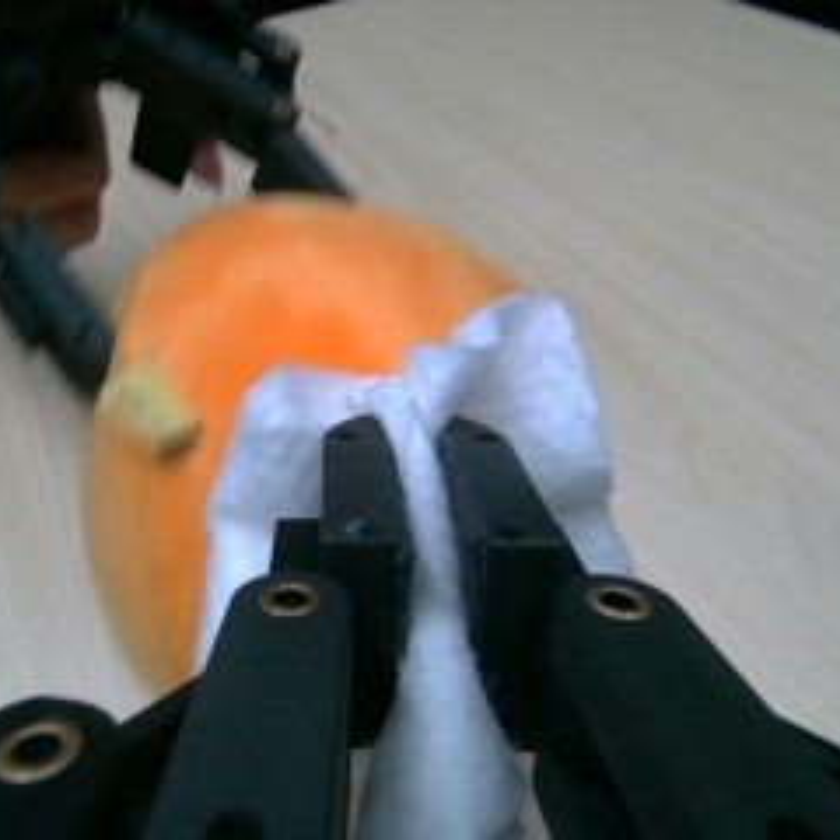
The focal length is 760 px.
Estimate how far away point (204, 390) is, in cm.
12.2
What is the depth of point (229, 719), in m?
0.054
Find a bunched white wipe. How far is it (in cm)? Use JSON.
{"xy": [502, 400], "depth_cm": 11.3}
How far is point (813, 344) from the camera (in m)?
0.282
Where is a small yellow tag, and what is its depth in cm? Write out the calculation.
Position in the image: (148, 411)
Opposite edges: (126, 435), (171, 390)
Size in the image = sqrt((171 - 126)**2 + (435 - 390)**2) = 64 px
Actual size ~ 1.0 cm
Depth = focal length * actual size / size in the image = 760 * 1.0 / 64 = 11.9 cm
